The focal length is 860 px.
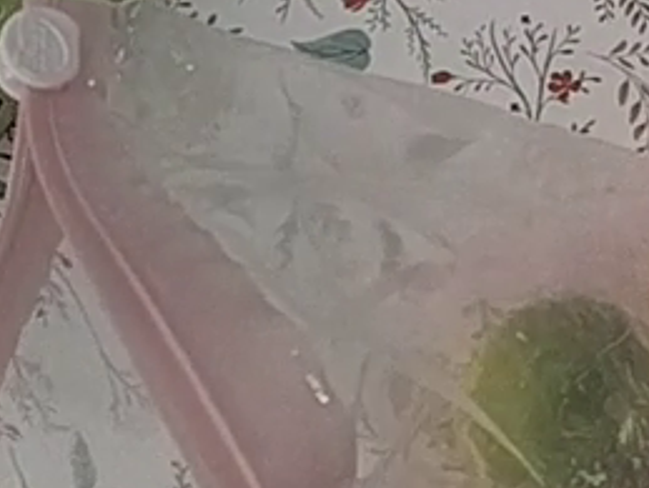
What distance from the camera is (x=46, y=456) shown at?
0.338 m

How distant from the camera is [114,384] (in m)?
0.340

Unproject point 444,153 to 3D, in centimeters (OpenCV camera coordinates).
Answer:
(4.7, -3.5, 33.2)

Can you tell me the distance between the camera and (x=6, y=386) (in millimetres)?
347

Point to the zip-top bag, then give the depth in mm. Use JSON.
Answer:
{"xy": [472, 233], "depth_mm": 320}

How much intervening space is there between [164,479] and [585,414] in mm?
164

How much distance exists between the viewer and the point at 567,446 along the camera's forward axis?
30.2cm

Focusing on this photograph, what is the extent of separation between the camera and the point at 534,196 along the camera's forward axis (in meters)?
0.325

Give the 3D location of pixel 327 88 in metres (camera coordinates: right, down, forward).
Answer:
(0.001, -0.064, 0.347)

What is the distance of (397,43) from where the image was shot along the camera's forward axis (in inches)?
13.79

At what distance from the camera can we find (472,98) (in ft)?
1.118

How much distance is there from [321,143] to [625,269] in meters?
0.128

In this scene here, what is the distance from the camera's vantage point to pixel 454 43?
34.6cm
